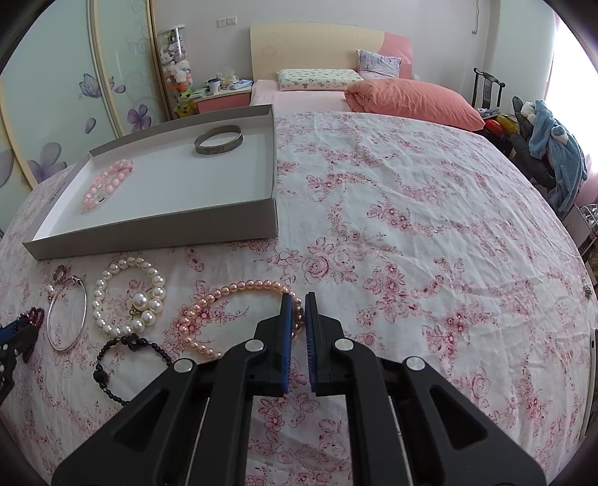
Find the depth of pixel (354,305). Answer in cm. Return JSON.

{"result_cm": 12.7}

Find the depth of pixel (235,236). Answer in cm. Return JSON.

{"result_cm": 15.1}

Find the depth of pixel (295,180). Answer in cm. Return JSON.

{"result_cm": 20.3}

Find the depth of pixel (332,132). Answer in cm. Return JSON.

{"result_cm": 27.4}

